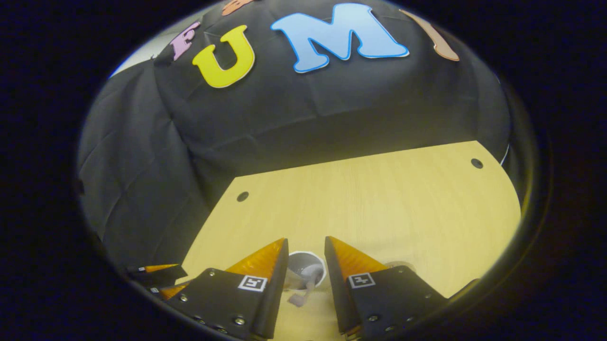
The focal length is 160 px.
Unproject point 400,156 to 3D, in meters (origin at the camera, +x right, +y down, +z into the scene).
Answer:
(0.336, -0.108, 0.430)

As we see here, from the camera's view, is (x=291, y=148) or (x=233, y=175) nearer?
(x=291, y=148)

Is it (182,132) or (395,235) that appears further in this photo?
(182,132)

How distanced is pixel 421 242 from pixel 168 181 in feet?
3.672

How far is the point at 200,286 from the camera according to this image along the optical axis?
0.172 feet

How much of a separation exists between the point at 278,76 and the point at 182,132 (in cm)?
65.0

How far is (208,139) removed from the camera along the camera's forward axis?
64.8 centimetres

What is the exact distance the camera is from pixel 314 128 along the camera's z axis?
1.615ft

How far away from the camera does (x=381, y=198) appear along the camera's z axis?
1.096ft

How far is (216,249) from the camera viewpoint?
15.03 inches

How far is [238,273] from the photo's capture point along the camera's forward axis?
80 mm

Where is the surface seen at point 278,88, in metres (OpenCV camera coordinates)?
(-0.066, -0.354, 0.411)

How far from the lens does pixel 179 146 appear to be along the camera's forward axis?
0.646 metres

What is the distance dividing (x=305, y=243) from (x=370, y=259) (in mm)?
231

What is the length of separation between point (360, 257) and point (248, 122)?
60.0 centimetres

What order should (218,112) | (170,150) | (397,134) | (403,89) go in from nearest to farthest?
(403,89), (397,134), (218,112), (170,150)

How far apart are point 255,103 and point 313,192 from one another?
1.333 feet

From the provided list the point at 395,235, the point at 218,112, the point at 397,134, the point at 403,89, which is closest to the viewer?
the point at 395,235

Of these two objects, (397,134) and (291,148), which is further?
(291,148)

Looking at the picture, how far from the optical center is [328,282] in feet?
0.729

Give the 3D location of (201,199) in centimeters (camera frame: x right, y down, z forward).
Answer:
(-59.0, 9.9, 80.7)

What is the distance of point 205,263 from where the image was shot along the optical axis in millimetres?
341

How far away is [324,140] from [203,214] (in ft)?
2.830
